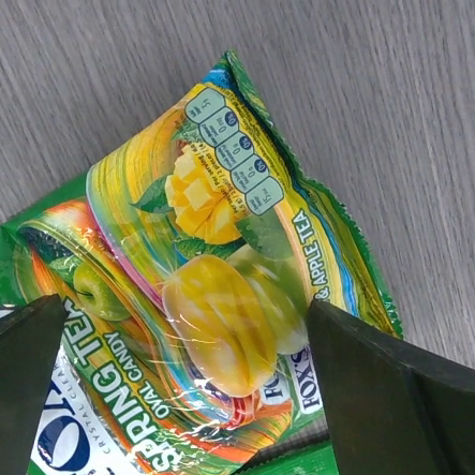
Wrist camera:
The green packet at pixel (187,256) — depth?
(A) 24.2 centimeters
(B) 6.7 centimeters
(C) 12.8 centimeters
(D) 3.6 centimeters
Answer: (C) 12.8 centimeters
